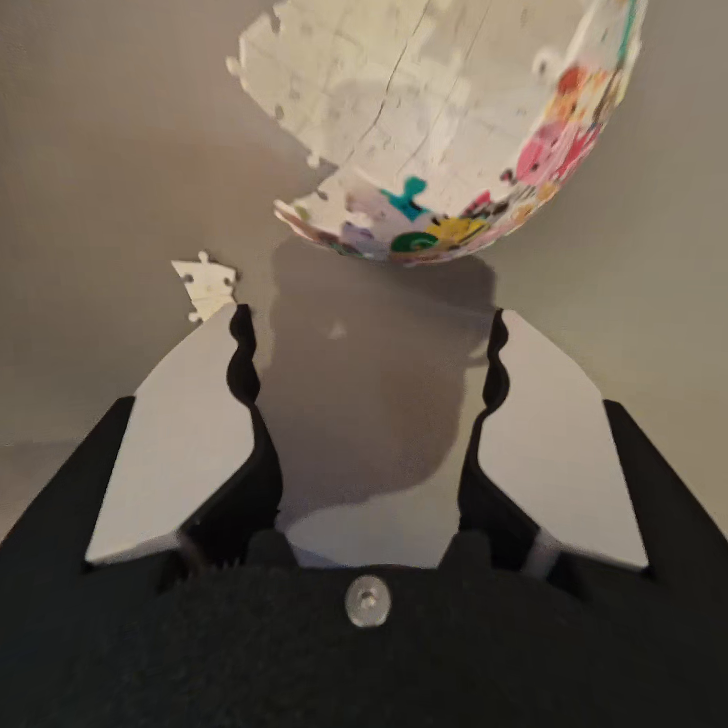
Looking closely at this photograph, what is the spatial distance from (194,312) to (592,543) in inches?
9.45

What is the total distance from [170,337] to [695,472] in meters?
0.303

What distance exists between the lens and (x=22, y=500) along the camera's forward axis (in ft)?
1.102

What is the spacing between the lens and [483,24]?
0.078 meters

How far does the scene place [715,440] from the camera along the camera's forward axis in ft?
0.586

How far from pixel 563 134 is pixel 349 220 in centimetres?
5.5

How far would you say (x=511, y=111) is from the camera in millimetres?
79

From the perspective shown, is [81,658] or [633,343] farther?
[633,343]

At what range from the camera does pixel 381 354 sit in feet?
0.707

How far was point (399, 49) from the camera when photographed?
106 mm

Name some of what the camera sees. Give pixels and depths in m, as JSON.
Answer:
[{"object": "half-built puzzle ball", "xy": [435, 80], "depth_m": 0.086}]

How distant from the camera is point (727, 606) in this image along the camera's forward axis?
0.054m

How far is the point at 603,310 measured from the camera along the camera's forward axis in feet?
0.586

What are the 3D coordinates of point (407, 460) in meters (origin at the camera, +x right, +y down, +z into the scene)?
(0.026, 0.054, 0.227)

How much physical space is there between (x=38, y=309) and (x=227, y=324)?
0.260 m

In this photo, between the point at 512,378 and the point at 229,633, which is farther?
the point at 512,378

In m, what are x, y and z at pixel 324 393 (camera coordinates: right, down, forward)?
(-0.024, 0.016, 0.232)
